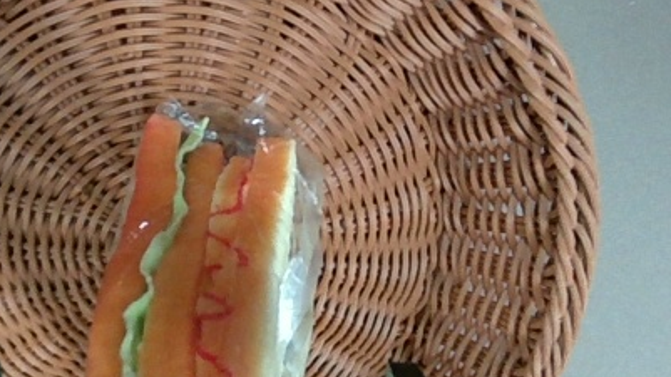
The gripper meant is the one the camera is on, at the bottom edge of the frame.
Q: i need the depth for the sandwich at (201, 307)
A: Around 6.6 inches
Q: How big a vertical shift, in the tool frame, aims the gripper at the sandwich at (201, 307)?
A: Up 0.6 inches
